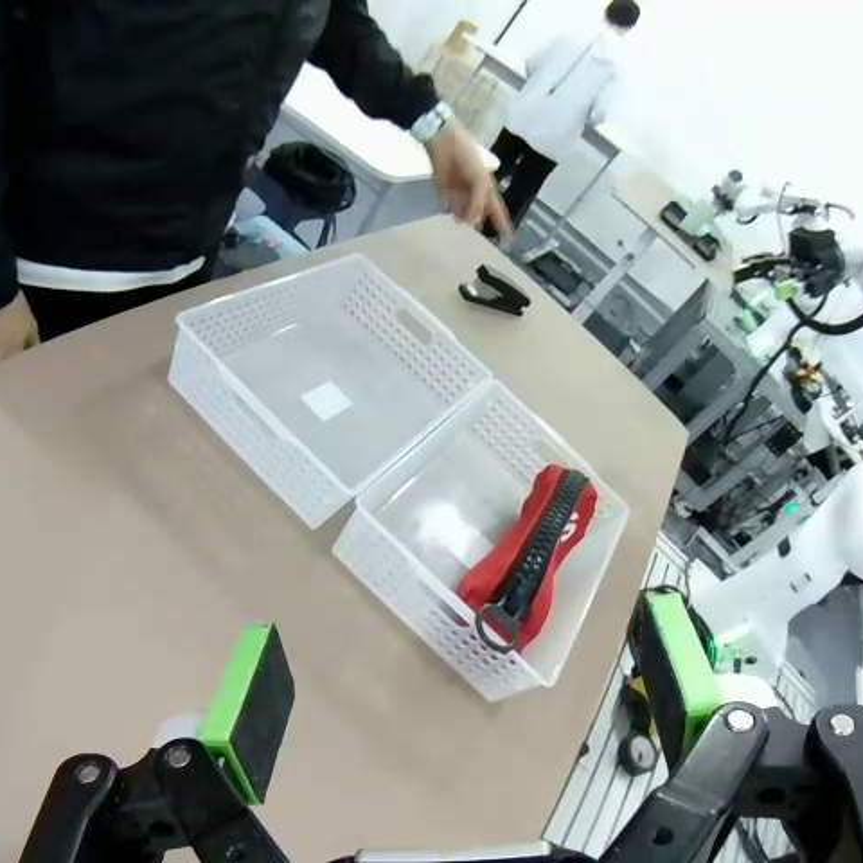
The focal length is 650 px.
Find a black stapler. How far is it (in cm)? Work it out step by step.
Position in the image: (495, 290)
Edges: (474, 282), (524, 310)
Size in the image = √((524 − 474)² + (310 − 282)²) = 57 px
Real size ≈ 9.2 cm
Depth = focal length × real size ÷ size in the image = 650 × 9.2 ÷ 57 = 104.9 cm
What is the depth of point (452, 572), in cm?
59.9
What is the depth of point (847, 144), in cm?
261.1
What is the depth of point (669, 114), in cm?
304.3
